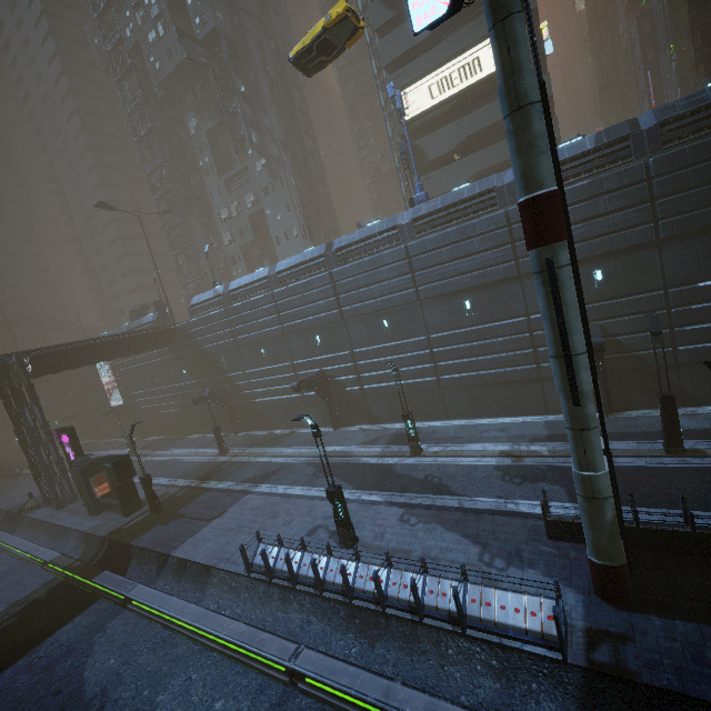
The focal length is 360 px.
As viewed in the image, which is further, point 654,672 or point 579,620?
point 579,620

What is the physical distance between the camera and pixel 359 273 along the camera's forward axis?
24609 millimetres

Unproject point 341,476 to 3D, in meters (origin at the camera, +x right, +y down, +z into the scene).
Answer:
(-0.79, 6.82, 20.11)

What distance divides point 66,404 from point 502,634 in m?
68.5

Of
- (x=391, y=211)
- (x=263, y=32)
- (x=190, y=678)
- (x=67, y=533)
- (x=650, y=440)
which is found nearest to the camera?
(x=190, y=678)

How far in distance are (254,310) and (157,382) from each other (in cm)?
1925

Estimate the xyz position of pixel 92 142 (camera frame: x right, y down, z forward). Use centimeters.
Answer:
(-4441, -3596, 6009)

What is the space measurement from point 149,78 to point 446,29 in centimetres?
4021

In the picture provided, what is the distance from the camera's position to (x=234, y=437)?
3416 centimetres

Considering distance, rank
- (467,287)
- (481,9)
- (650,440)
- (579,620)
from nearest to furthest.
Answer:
(579,620) < (650,440) < (467,287) < (481,9)

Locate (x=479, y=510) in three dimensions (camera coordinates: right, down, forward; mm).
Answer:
(4881, 6107, 14008)

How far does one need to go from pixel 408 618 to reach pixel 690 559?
787 cm

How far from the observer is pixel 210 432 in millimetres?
38562

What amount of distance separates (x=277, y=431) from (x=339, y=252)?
55.3 feet

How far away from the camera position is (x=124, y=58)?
47094mm

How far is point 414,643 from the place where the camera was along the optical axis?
989cm

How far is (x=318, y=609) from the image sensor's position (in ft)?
38.8

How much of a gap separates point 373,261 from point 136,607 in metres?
21.8

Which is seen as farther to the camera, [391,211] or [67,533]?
[391,211]

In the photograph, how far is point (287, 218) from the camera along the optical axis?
4347 cm

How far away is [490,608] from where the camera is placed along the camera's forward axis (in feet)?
30.5

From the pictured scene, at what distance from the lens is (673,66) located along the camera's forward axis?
35094 mm

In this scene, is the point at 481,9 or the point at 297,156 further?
the point at 297,156
